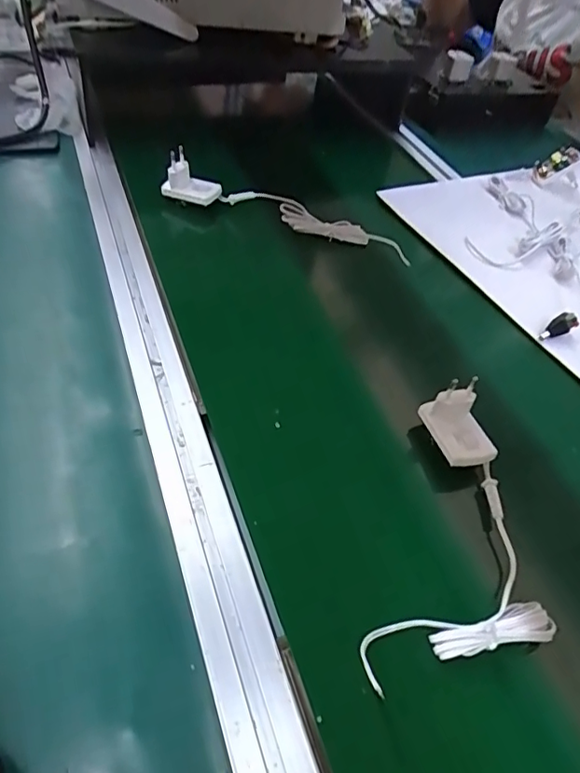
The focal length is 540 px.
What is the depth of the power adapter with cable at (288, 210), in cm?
59.0
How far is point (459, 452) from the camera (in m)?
0.33
